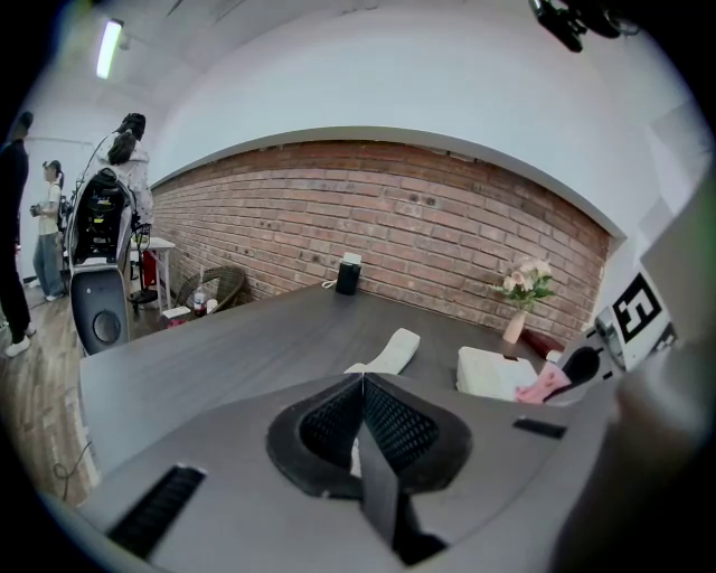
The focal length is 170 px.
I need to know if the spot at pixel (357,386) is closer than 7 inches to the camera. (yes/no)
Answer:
yes
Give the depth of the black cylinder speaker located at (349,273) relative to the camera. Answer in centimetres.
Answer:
62
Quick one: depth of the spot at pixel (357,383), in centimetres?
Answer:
10
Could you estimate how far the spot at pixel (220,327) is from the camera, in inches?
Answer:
10
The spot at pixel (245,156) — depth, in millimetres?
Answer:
825
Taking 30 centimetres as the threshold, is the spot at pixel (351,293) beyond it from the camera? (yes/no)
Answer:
yes
